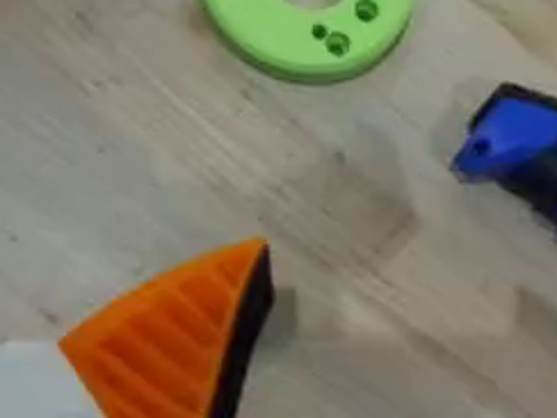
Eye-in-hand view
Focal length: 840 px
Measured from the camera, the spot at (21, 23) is 353 millimetres away.
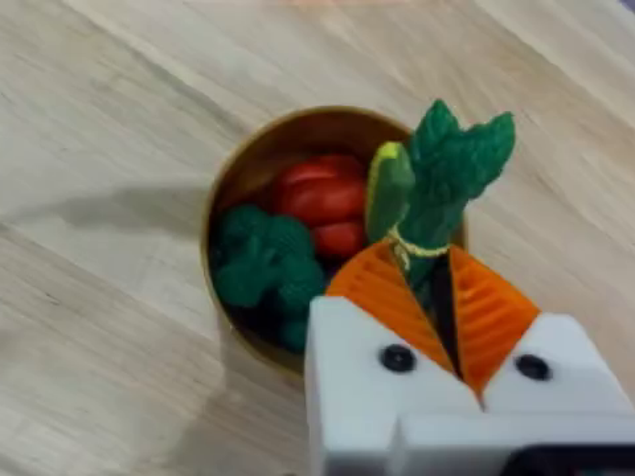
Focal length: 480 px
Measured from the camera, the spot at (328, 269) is 287 millimetres away.
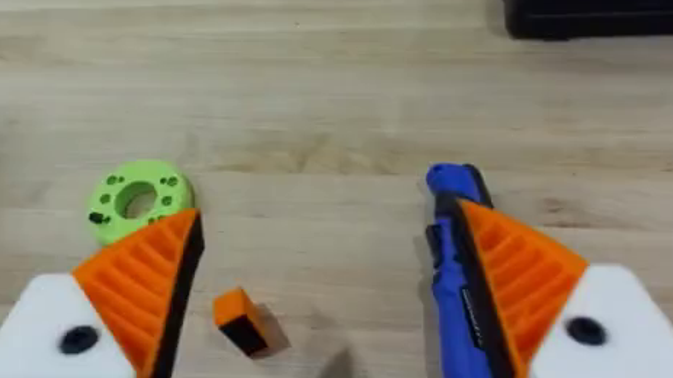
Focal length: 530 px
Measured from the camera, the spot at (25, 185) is 503 millimetres away.
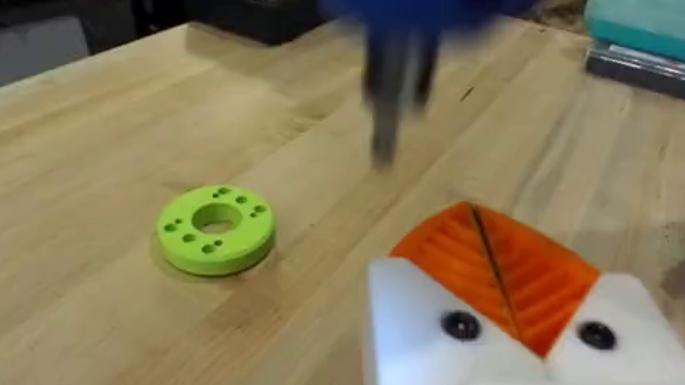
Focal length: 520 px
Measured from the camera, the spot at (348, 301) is 372 millimetres away.
